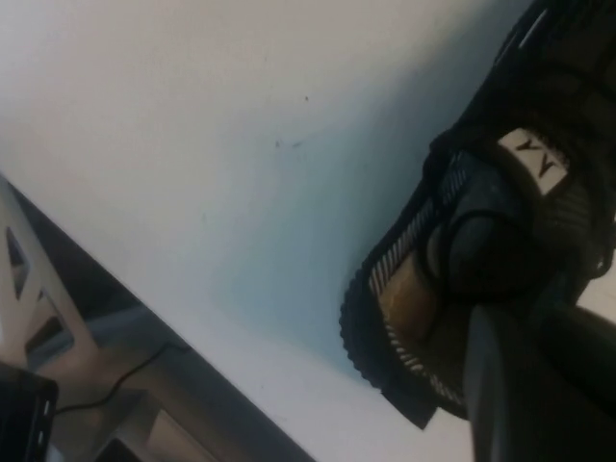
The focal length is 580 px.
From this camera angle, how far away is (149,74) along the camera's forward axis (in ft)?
1.16

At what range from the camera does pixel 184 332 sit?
0.34 metres

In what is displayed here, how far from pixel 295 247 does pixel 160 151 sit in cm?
10.1

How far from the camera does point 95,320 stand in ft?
1.17

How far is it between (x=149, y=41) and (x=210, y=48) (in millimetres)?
39

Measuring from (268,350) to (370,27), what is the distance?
0.19 metres

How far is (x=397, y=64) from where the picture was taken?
1.077ft

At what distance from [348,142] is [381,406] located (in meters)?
0.15

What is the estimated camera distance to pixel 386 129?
32.7cm

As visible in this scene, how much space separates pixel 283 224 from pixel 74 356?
0.500 ft

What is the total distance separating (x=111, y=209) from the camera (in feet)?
1.15

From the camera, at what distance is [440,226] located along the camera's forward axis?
278 millimetres

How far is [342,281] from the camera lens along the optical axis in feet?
1.07

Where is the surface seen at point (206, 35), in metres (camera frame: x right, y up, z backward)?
(-0.056, 0.121, -0.349)

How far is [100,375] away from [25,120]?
0.542 feet

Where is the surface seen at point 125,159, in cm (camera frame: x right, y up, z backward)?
(-10.5, 4.7, -35.2)

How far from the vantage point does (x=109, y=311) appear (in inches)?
13.92

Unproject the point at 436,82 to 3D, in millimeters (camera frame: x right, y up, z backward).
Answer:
(76, 86, -324)
